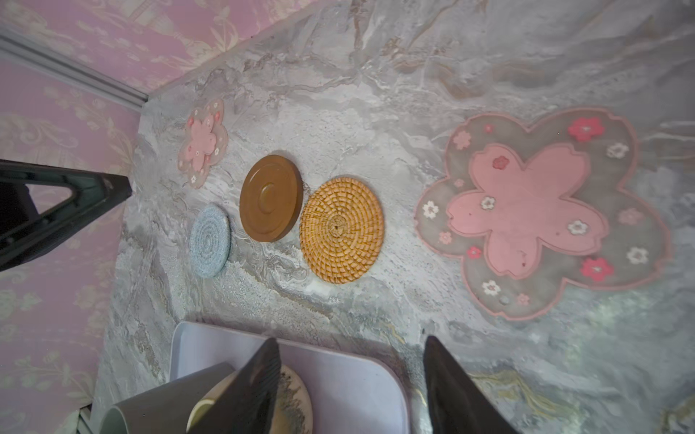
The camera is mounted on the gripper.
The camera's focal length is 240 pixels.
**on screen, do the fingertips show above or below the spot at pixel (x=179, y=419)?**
Above.

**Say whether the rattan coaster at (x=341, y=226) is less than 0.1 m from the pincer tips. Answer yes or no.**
No.

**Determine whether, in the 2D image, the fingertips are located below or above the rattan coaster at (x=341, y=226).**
Below.

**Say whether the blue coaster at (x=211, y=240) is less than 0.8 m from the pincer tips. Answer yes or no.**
Yes.

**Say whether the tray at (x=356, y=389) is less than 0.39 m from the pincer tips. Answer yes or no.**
Yes.

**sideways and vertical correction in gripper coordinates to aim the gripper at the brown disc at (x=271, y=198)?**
Left: 0.100 m and down: 0.044 m.

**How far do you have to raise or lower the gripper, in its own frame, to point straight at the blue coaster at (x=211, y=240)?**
Down: 0.123 m.

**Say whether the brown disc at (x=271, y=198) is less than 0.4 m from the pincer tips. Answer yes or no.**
Yes.

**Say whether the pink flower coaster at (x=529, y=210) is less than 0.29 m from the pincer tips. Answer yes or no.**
Yes.

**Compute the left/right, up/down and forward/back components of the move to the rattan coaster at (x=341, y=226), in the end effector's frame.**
Left: 0.006 m, down: 0.046 m and forward: 0.169 m.

